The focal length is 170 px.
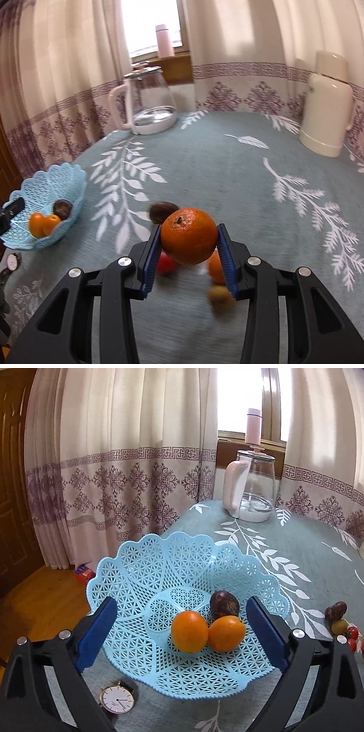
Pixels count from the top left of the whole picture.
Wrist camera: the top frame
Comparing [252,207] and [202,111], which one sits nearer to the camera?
[252,207]

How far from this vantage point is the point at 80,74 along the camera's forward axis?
0.592 m

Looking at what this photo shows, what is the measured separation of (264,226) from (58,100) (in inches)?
39.07

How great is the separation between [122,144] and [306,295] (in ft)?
1.580

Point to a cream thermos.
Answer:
(328, 103)

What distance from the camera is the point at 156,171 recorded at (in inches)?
12.95

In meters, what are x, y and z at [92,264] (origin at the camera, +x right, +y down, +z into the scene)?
(-0.120, 0.108, 0.189)

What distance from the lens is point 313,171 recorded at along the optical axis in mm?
260

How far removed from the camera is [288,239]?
0.177m

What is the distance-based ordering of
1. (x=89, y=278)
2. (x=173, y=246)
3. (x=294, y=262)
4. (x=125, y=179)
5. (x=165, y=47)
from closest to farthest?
(x=89, y=278) < (x=173, y=246) < (x=294, y=262) < (x=125, y=179) < (x=165, y=47)

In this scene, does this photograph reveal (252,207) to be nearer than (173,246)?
No

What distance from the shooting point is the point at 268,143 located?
1.139 feet

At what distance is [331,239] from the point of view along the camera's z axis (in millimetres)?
155

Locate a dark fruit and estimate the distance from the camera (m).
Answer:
[162, 211], 0.209 m

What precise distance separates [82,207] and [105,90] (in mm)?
576

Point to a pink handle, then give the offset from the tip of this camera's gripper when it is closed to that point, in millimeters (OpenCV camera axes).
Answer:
[113, 103], offset (-195, -251, 280)

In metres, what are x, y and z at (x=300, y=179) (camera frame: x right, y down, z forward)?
(0.208, -0.005, 0.250)

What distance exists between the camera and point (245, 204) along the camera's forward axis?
0.772 ft

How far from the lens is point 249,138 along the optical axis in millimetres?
376

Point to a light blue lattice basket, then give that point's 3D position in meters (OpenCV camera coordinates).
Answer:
(73, 179), at (-0.224, -0.006, 0.304)

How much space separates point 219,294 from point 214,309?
0.075ft
